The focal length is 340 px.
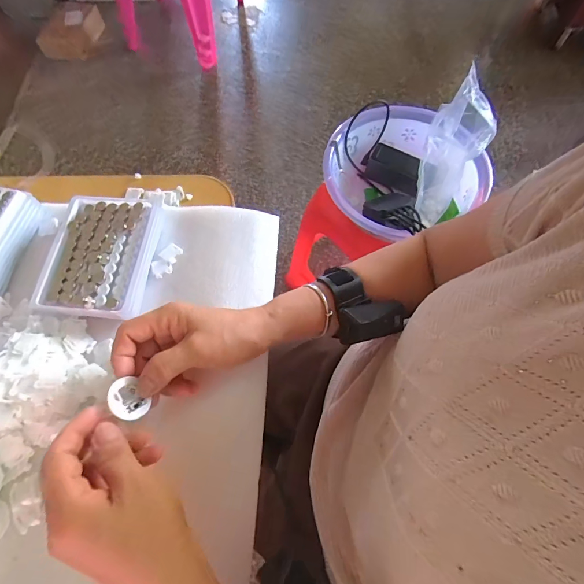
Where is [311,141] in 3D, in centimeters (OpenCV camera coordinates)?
(8.5, -64.0, 143.2)

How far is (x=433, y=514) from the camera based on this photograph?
0.190 metres

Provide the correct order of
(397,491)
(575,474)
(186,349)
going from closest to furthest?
(575,474) → (397,491) → (186,349)

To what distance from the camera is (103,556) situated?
18.9cm

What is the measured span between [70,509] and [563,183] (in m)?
0.368

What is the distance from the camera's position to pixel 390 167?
666mm

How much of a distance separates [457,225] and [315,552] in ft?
1.227

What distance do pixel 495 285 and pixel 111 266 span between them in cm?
33.7

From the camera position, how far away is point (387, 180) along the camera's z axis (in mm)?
695

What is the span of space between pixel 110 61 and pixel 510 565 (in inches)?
84.15

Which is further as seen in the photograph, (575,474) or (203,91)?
(203,91)

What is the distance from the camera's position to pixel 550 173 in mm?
240

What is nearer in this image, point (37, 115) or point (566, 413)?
point (566, 413)

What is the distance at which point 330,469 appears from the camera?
1.153ft

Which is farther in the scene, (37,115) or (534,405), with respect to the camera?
(37,115)

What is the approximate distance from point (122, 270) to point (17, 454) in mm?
181

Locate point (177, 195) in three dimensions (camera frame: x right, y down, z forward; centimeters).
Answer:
(-13.9, -11.8, 40.9)

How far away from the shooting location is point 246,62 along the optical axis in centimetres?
165.4

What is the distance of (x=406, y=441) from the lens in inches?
9.20

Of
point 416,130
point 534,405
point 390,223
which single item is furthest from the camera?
point 416,130

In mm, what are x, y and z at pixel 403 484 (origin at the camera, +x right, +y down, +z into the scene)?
(73, 126, 219)

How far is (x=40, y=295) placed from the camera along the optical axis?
1.059ft

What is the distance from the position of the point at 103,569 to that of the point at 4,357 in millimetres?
213
